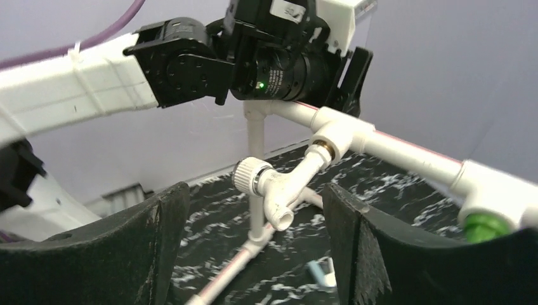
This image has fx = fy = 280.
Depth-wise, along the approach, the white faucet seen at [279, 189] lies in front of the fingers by 0.050 m.
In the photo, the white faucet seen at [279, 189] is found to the right of the gripper.
